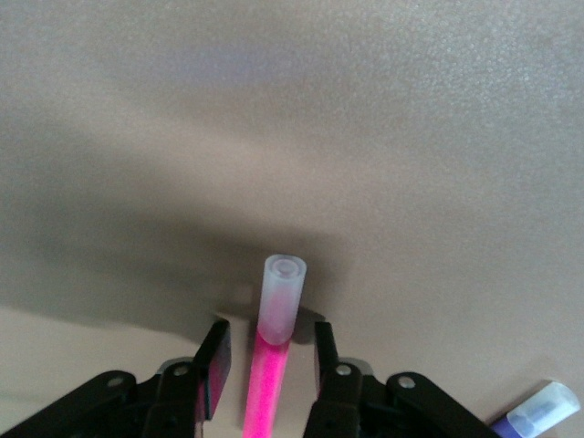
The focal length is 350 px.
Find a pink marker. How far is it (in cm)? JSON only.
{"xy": [285, 271], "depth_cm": 12.6}
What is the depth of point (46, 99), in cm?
10.0
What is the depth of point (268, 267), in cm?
12.7
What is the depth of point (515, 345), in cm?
17.3
